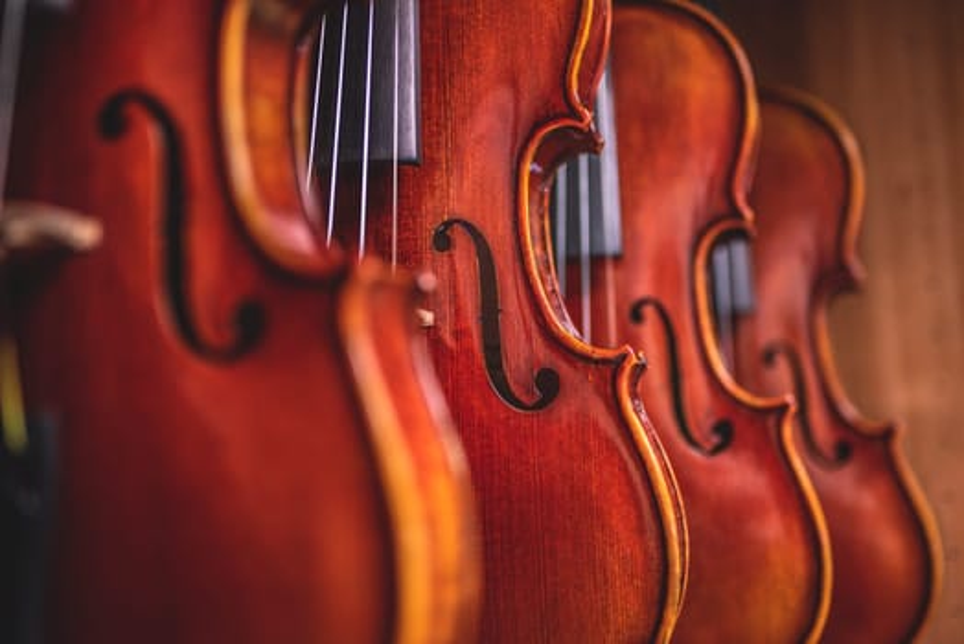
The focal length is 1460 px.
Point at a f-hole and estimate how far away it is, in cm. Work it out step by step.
Pixel: (175, 232)
Edges: (126, 91), (229, 359)
Size in pixels = sqrt((229 - 126)**2 + (359 - 91)**2) = 287 px
True size ~ 7.4 cm
Depth = focal length * true size / size in pixels = 1460 * 7.4 / 287 = 37.6 cm
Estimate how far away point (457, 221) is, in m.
0.480
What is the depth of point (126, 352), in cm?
36.8
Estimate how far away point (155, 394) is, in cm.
36.5
